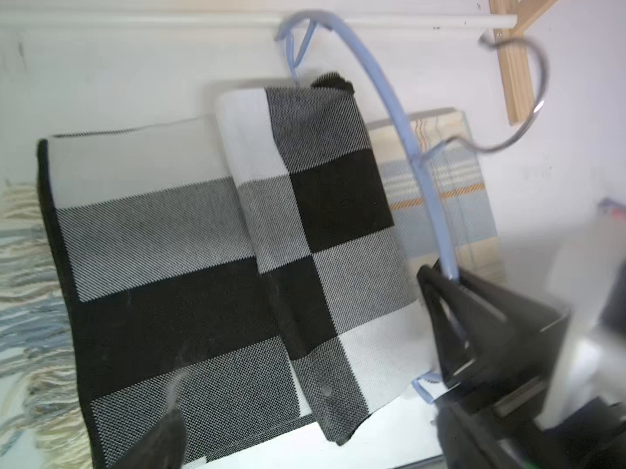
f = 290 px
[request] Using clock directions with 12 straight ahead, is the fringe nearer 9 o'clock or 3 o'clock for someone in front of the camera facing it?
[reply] 3 o'clock.
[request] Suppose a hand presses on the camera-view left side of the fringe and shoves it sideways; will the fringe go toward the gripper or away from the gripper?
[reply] Toward the gripper.
